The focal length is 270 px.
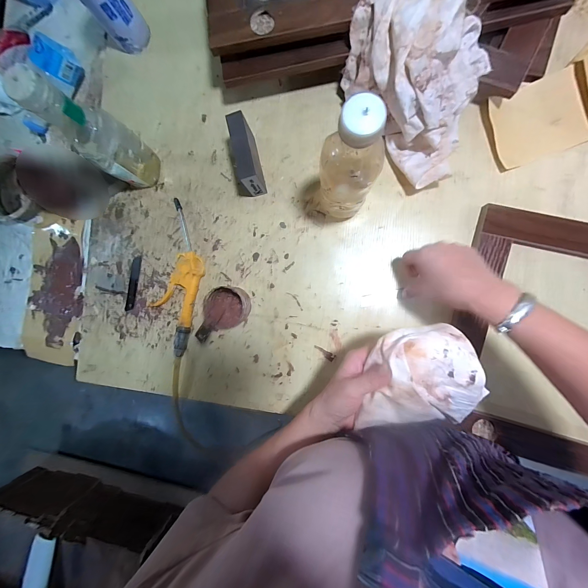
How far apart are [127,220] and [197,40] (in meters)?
0.360

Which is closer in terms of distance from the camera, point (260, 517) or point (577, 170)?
point (260, 517)

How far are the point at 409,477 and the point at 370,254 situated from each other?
29.8 centimetres

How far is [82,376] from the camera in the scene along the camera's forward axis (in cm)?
49.6

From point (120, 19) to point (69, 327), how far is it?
51.9 centimetres

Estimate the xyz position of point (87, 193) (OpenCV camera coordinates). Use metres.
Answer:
(-0.386, -0.187, 0.499)

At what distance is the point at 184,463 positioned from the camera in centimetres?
150.0

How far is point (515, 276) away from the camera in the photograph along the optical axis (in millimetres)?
397

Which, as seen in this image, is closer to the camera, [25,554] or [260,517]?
[260,517]

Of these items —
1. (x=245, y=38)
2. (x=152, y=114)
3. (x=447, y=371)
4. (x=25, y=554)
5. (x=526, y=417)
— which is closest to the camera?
(x=447, y=371)

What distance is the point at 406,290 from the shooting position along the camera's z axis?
15.67 inches

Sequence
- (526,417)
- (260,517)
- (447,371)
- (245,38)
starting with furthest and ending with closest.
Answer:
(526,417)
(245,38)
(447,371)
(260,517)

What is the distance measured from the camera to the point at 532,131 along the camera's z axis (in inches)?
15.73

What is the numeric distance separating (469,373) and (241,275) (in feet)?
1.131

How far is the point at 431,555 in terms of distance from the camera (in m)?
0.190

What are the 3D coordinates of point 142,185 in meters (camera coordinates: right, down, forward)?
(-0.257, -0.183, 0.453)

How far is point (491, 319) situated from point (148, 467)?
1863mm

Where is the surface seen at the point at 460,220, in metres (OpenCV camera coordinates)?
(0.257, -0.114, 0.414)

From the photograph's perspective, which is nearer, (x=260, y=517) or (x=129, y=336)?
(x=260, y=517)

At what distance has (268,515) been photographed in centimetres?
21.0

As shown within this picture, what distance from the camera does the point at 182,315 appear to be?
44.8cm

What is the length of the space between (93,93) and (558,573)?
0.846 metres

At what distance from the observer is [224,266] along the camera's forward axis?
462 mm
